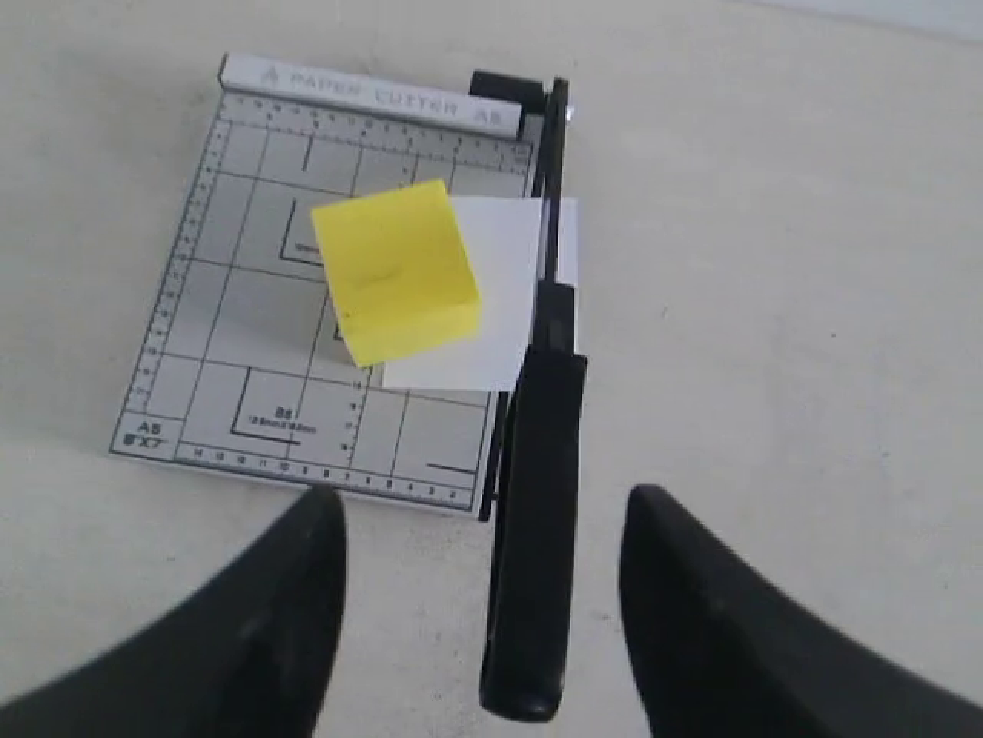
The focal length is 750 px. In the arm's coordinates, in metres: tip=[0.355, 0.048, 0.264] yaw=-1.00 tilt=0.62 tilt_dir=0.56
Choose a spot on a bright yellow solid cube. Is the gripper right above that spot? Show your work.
Bright yellow solid cube: at (401, 277)
Going straight down, the gripper lands at: (469, 539)
Error right in the picture ≈ -0.031 m
Error up in the picture ≈ 0.107 m
Picture right, in the arm's axes = (cos(yaw), sin(yaw)) = (cos(-1.00), sin(-1.00)) = (0.540, -0.841)
Picture up, in the arm's axes = (-sin(yaw), cos(yaw)) = (0.841, 0.540)
Move = error right × picture right + error up × picture up = -0.031 × (0.540, -0.841) + 0.107 × (0.841, 0.540) = (0.073, 0.084) m
Target = tip + move = (0.355, 0.048) + (0.073, 0.084) = (0.428, 0.132) m
Length of the move = √(0.073² + 0.084²) = 0.111 m
Lined up (within 0.02 m)? 0.111 ≥ 0.02, so no
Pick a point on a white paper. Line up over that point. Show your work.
White paper: at (499, 226)
Going straight down, the gripper lands at: (469, 539)
Error right in the picture ≈ 0.013 m
Error up in the picture ≈ 0.158 m
Picture right, in the arm's axes = (cos(yaw), sin(yaw)) = (cos(-1.00), sin(-1.00)) = (0.540, -0.841)
Picture up, in the arm's axes = (-sin(yaw), cos(yaw)) = (0.841, 0.540)
Move = error right × picture right + error up × picture up = 0.013 × (0.540, -0.841) + 0.158 × (0.841, 0.540) = (0.140, 0.074) m
Target = tip + move = (0.355, 0.048) + (0.140, 0.074) = (0.495, 0.122) m
Length of the move = √(0.140² + 0.074²) = 0.158 m
Lined up before the move (within 0.02 m)? 0.158 ≥ 0.02, so no
